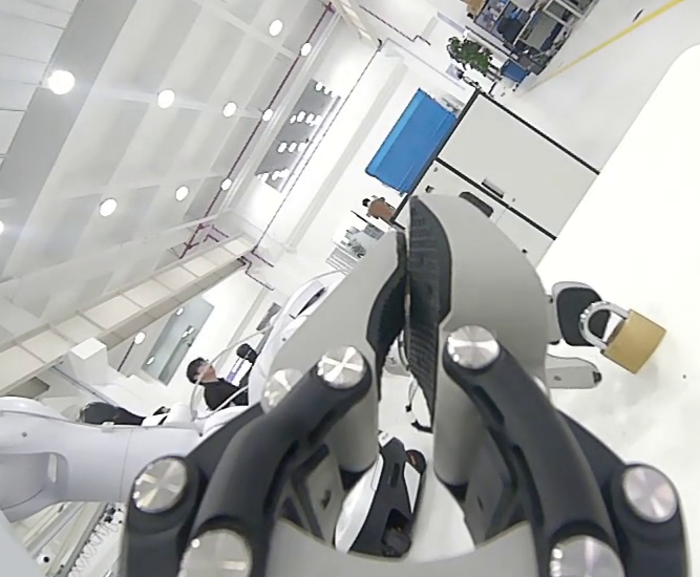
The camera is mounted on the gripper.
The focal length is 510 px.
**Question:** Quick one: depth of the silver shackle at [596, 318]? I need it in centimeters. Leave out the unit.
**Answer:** 40

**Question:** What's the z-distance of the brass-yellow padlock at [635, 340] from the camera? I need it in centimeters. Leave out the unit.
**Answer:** 39

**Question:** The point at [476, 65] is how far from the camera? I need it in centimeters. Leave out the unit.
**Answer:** 587

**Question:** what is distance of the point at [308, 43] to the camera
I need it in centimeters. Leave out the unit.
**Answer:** 608

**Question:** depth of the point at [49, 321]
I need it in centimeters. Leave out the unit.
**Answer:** 529

